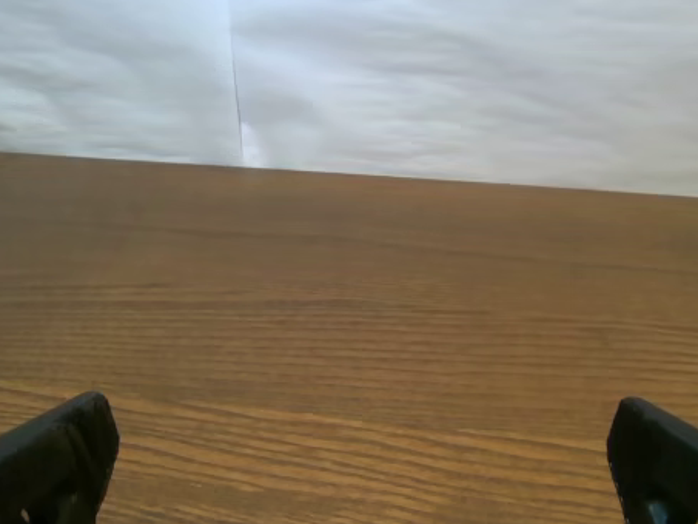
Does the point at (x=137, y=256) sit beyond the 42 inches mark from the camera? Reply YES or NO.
NO.
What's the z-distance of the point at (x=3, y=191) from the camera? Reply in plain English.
The depth is 23.3 inches.
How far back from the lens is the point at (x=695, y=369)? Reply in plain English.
I'd say 13.7 inches.
